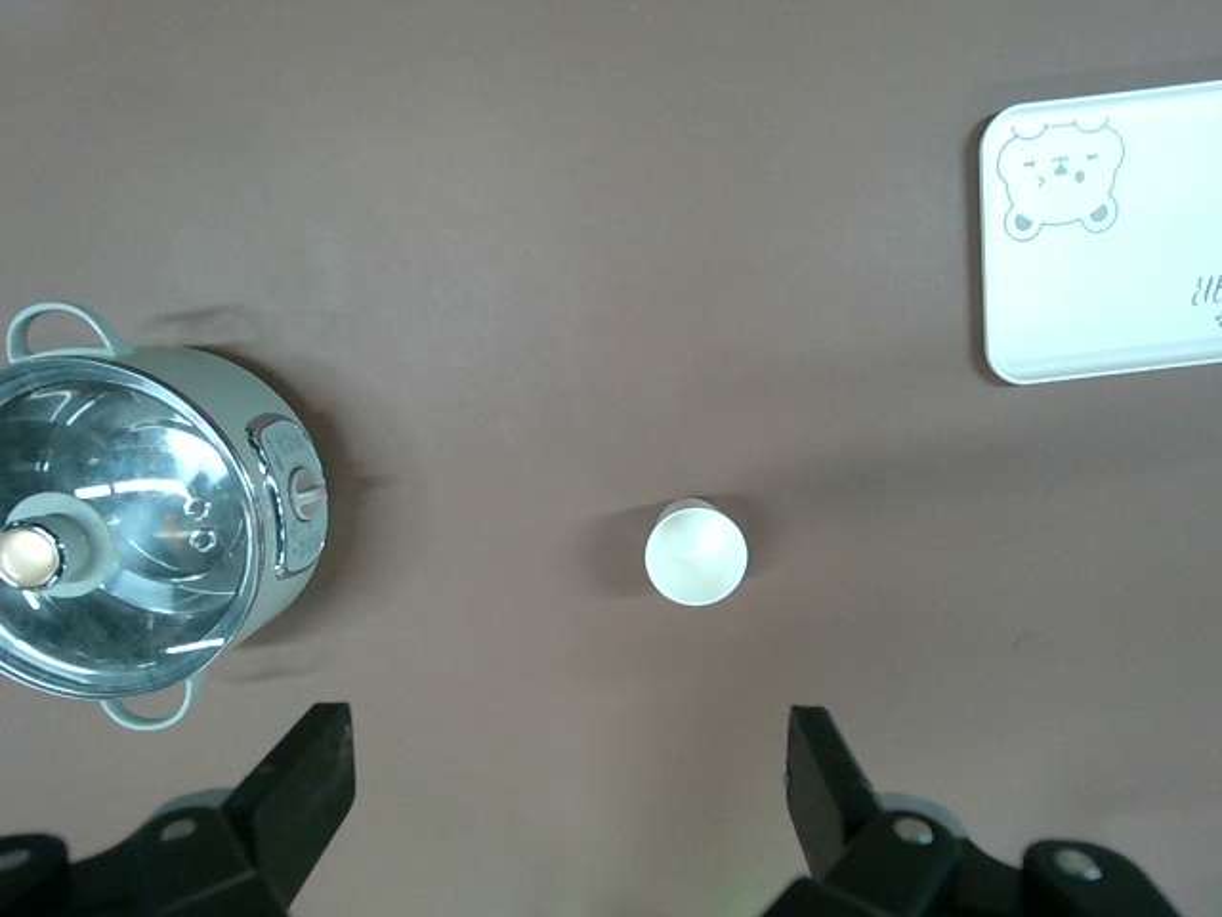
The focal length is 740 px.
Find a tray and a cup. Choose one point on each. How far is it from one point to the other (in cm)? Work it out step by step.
Tray: at (1100, 186), depth ≈ 60.2 cm
Cup: at (697, 545), depth ≈ 56.0 cm
Gap across the image ≈ 44.4 cm
Depth gap = 60.2 − 56.0 = 4.2 cm
Straight-line distance = √(gap across the image² + depth gap²) = √(44.4² + 4.2²) = 44.6 cm
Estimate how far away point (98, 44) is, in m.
0.568
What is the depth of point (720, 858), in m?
0.691
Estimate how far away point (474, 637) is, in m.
0.651
